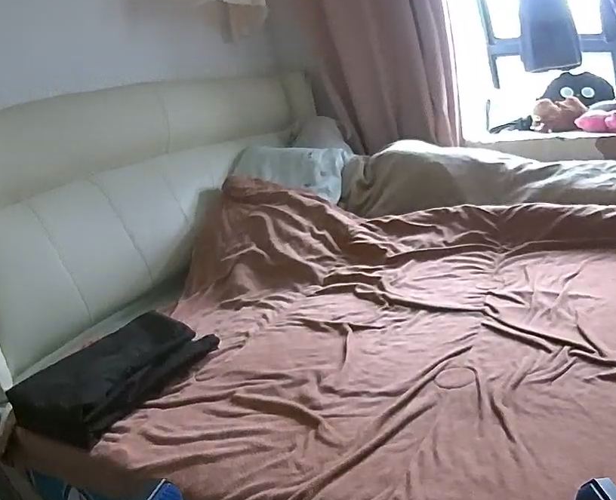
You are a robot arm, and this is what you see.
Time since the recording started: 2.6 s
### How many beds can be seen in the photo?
There is one bed.

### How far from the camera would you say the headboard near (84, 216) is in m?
In this image, the depth of the headboard near (84, 216) is roughly 1.18 meters.

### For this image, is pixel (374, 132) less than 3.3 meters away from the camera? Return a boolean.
True

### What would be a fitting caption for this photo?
A rumpled bed beside a bright window

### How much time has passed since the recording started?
2.6 seconds have passed since the recording started.

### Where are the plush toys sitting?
On the windowsill

